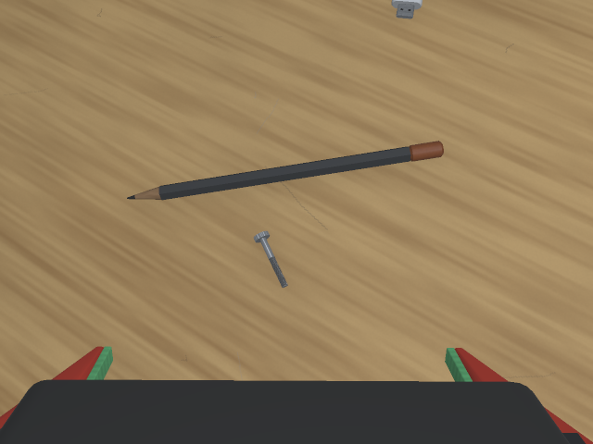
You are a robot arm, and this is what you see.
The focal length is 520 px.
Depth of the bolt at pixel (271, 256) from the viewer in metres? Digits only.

0.227

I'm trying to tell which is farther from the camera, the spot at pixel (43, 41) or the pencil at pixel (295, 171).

spot at pixel (43, 41)

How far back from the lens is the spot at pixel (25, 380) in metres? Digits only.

0.223

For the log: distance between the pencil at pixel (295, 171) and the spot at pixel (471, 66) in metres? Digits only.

0.100

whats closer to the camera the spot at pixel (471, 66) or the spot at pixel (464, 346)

spot at pixel (464, 346)

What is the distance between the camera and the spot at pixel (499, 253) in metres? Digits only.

0.226

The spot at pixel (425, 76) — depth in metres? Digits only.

0.253

